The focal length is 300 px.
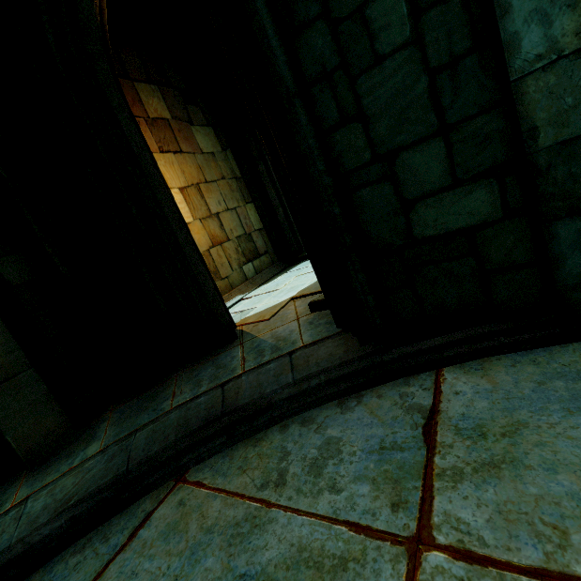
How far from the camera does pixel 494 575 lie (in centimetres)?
102

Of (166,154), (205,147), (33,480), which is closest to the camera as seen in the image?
(33,480)

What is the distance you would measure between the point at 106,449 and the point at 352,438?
2412mm

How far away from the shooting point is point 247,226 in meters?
8.16

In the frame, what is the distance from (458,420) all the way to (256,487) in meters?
1.22

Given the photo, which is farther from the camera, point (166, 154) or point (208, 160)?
point (208, 160)

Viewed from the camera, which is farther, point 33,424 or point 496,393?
point 33,424

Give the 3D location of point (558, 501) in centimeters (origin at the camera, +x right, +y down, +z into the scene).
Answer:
(101, 80, 114)

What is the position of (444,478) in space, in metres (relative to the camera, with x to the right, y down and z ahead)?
(0.71, 0.87, 1.39)

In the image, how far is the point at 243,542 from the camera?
1.49m

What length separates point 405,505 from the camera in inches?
53.2

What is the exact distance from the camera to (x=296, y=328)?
3797 millimetres

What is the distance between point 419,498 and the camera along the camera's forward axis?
1352mm

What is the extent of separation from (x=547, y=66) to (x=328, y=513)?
245 centimetres

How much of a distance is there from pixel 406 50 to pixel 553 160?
1025 mm

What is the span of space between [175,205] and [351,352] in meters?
3.40

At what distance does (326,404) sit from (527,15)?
2486 millimetres

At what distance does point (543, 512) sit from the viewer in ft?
3.70

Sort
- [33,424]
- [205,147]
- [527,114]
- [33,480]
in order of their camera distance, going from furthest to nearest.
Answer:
[205,147], [33,424], [33,480], [527,114]

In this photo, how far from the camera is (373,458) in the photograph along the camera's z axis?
1645 mm

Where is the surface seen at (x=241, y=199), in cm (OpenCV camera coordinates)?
(-133, -250, 820)

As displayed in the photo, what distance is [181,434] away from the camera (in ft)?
8.37
